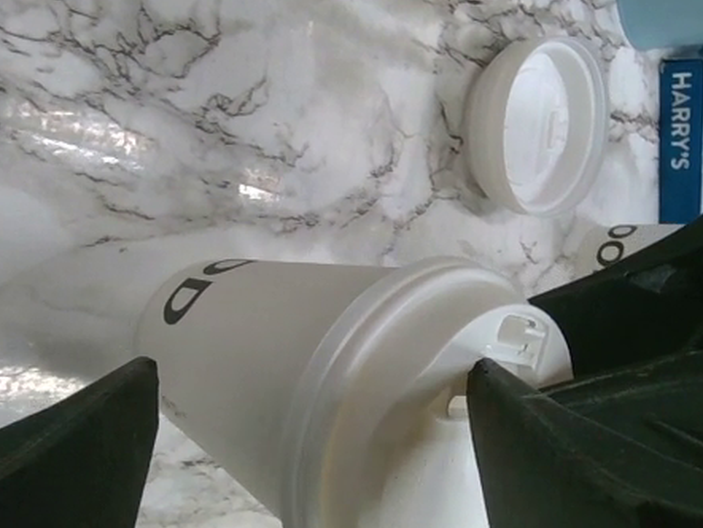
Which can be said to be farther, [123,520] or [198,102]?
[198,102]

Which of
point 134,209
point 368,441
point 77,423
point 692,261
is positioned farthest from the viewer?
point 134,209

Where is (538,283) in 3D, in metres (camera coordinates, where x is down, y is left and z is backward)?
(0.013, -0.121, -0.406)

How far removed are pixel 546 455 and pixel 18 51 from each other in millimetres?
176

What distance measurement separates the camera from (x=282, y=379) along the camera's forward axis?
5.56 inches

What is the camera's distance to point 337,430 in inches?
4.87

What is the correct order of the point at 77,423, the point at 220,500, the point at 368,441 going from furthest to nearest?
the point at 220,500 → the point at 368,441 → the point at 77,423

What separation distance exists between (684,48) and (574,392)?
0.447m

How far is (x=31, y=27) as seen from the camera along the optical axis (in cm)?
18.1

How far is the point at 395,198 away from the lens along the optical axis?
0.299 meters

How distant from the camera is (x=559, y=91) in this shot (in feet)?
1.114

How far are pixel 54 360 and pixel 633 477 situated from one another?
0.582 ft

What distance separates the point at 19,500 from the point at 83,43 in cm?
15.1

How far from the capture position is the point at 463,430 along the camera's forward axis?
144 millimetres

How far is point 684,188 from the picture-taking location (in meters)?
0.509

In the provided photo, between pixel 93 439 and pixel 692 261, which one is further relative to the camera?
pixel 692 261

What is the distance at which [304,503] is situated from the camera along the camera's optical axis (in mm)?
124

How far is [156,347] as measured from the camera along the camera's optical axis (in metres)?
0.200

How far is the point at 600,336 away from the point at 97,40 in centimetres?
18.2

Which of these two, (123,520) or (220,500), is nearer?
(123,520)

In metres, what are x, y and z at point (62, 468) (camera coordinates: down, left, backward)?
(0.033, 0.047, -0.098)

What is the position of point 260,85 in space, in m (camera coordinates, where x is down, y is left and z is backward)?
(-0.067, 0.035, -0.238)

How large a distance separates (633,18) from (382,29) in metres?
0.240
